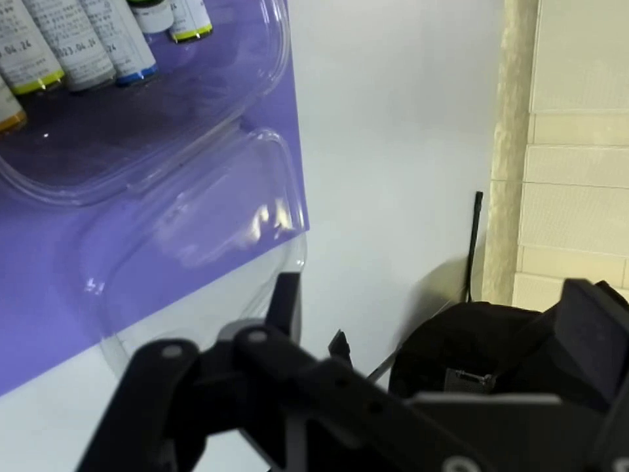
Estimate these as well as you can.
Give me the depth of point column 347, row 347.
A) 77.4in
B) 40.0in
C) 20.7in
C)
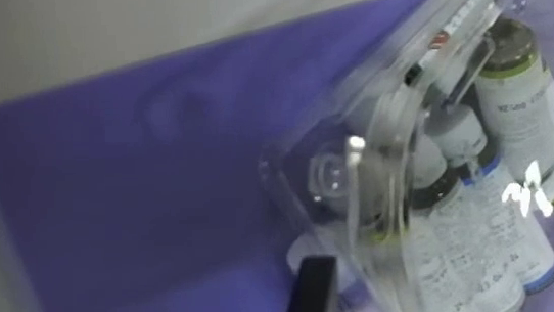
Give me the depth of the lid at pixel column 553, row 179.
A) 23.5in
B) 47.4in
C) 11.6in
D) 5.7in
C)
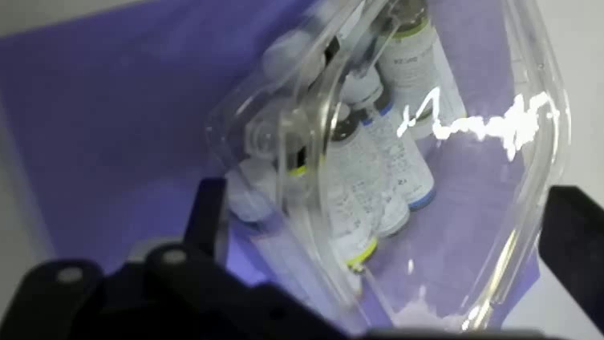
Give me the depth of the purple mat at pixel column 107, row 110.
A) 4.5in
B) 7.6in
B)
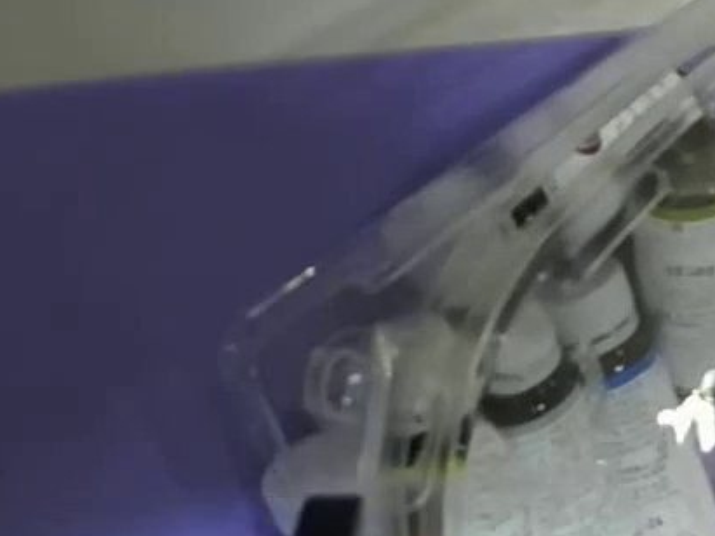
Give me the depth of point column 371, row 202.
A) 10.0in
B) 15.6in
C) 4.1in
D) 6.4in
A)
